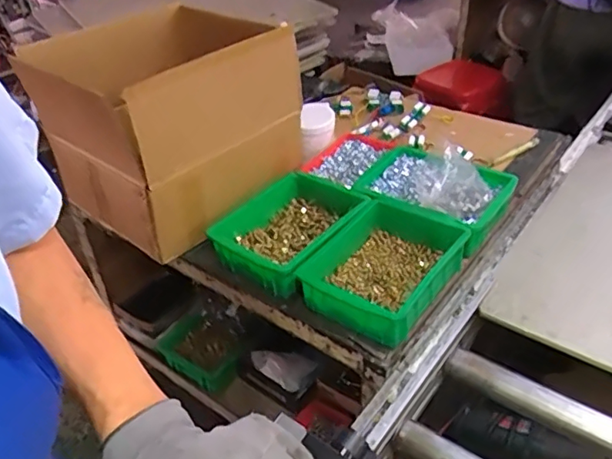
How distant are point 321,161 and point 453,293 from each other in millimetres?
398

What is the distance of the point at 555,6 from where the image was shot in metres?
1.76

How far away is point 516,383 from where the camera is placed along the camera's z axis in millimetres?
786

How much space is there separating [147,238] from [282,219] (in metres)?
0.25

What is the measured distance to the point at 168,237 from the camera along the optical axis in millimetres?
915

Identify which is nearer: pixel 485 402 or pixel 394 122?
pixel 485 402

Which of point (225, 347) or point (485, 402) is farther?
point (225, 347)

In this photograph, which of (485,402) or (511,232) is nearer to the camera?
(485,402)

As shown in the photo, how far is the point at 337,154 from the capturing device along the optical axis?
114.7cm

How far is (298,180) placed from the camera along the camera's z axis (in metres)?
1.06

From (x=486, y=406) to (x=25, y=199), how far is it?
0.77m

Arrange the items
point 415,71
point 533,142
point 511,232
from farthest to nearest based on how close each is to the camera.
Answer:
point 415,71, point 533,142, point 511,232

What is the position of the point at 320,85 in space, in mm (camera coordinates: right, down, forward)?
(38, -379, 1459)

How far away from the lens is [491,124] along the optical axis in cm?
133.2

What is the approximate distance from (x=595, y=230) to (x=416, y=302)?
0.43m

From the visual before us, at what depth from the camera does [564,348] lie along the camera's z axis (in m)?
0.81

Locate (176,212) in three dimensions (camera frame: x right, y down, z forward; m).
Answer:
(-0.212, -0.027, 0.902)

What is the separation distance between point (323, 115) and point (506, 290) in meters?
0.51

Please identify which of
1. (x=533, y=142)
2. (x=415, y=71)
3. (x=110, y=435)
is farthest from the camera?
(x=415, y=71)

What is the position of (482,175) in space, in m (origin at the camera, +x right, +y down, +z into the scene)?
(0.318, -0.097, 1.018)

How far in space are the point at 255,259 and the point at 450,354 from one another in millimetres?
330

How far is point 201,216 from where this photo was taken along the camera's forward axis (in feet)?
3.15

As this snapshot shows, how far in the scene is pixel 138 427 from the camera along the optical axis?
1.188 feet
